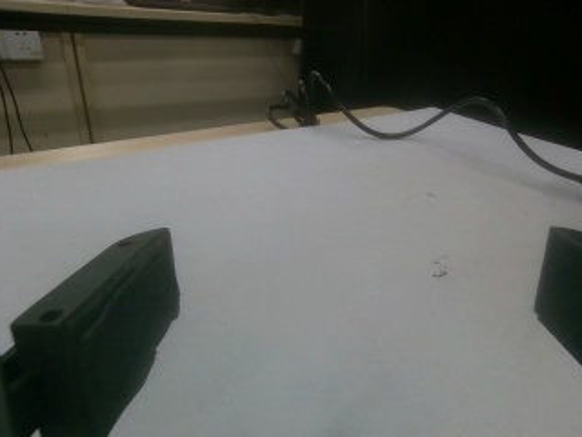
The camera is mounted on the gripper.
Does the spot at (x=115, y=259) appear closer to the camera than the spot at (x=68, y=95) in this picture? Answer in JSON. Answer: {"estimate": true}
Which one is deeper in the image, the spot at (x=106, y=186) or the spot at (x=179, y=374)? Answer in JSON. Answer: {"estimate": "spot at (x=106, y=186)"}
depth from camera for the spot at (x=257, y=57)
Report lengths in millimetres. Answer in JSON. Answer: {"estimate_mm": 1670}
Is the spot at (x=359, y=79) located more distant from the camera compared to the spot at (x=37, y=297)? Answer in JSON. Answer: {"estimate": true}
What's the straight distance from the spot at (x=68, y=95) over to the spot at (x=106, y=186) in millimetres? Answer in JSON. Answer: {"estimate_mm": 1207}
